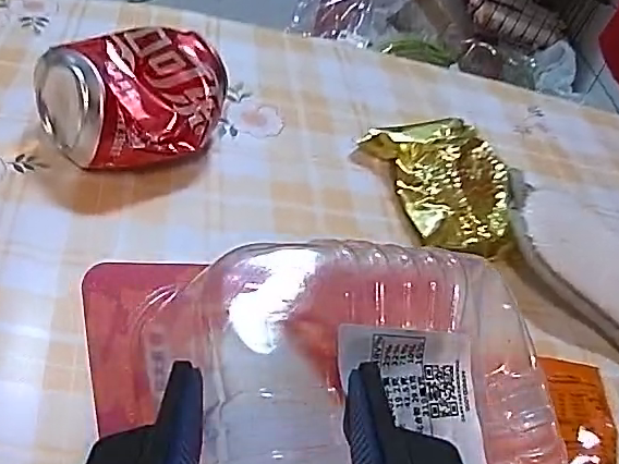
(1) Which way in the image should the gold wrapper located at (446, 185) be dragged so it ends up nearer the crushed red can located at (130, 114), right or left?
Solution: left
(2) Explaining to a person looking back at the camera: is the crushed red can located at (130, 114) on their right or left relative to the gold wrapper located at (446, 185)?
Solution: right
